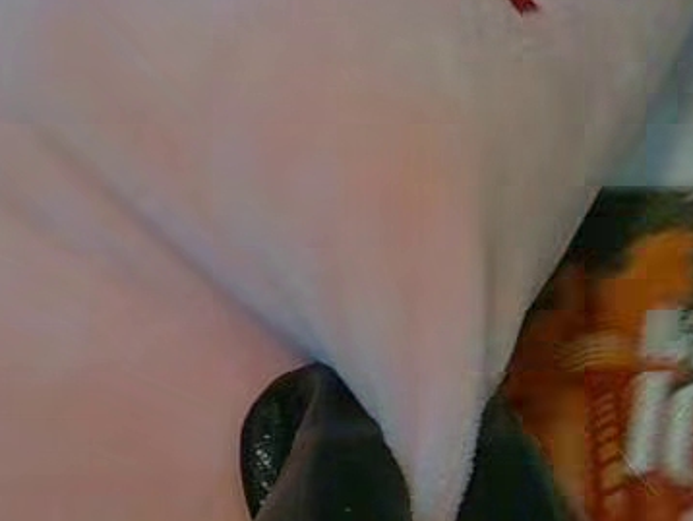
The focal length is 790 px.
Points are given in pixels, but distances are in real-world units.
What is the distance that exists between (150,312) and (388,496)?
5.4 centimetres

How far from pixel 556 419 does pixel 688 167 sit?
8.2 cm

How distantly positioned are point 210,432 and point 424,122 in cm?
4.7

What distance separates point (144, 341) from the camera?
0.350 ft

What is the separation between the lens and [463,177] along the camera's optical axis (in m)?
0.088

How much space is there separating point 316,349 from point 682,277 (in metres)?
0.142

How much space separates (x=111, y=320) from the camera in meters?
0.108

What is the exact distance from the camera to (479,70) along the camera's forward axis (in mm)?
104

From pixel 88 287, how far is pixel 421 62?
0.054 m

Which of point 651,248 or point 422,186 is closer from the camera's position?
point 422,186

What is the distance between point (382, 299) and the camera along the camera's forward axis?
7.9 cm

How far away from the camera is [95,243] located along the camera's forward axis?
0.110 meters

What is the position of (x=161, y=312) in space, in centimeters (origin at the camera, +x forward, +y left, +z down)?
(10.8, 2.5, 0.7)

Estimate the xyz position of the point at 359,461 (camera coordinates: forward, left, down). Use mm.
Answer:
(67, -1, 18)

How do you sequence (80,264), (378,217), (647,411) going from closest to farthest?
1. (378,217)
2. (80,264)
3. (647,411)

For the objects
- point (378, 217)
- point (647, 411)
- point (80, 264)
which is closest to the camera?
point (378, 217)

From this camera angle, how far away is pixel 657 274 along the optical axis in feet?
0.653

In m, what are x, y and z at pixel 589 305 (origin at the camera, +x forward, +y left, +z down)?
(0.198, -0.061, 0.011)

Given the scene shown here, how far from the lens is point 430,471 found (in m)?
0.069

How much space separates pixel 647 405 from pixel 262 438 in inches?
4.80

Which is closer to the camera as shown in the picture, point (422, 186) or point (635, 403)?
point (422, 186)

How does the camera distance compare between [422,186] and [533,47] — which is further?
[533,47]

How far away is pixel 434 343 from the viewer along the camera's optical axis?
0.246 ft
